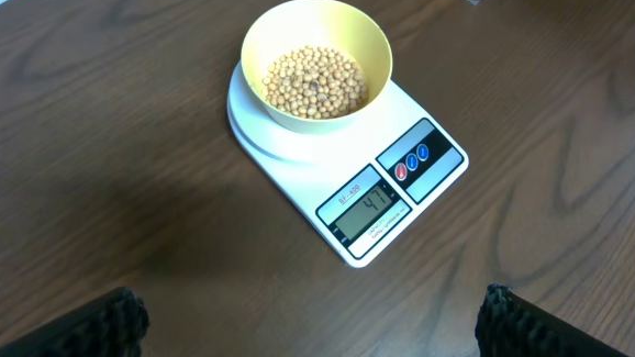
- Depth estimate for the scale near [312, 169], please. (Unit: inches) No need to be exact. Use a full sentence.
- Along the camera's viewing axis, the scale near [312, 169] is 12 in out.
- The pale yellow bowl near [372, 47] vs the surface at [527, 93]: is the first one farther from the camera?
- No.
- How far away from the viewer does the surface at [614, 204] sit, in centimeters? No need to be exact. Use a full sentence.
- The range from the camera to the surface at [614, 204] is 33 cm.
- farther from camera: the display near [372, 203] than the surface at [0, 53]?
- No.
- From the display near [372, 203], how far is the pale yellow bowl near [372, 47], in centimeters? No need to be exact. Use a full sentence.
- The 3D distance between the display near [372, 203] and the pale yellow bowl near [372, 47] comes to 13 cm.
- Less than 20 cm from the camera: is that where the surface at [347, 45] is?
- No.
